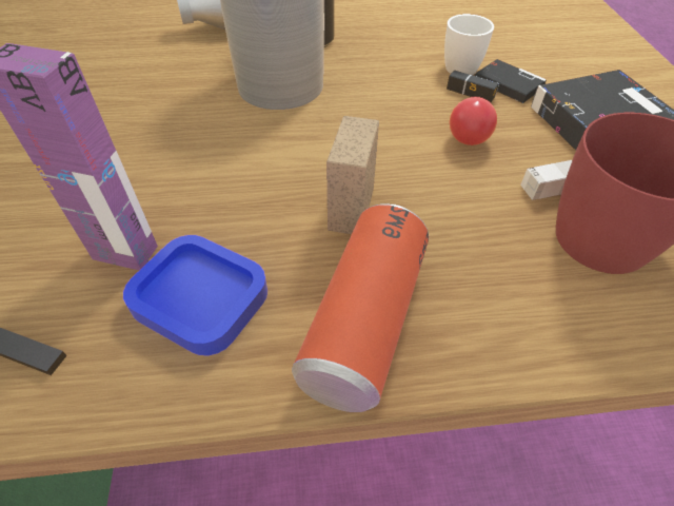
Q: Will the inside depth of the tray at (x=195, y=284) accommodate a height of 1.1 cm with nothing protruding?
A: No
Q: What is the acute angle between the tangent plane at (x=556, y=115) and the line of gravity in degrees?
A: 0 degrees
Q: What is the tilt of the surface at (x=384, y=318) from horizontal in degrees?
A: 40 degrees
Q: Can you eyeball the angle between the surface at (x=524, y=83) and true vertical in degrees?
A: 90 degrees
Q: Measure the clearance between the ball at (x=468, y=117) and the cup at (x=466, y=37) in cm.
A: 8.8 cm
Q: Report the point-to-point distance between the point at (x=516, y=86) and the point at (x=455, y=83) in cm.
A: 6.3 cm
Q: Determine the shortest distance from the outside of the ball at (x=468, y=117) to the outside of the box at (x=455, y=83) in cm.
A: 5.0 cm
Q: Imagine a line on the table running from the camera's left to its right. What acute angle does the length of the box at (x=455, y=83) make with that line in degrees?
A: 32 degrees
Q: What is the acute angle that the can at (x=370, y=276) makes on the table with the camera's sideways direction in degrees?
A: 71 degrees
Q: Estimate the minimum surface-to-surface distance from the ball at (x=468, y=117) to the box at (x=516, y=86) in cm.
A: 7.1 cm
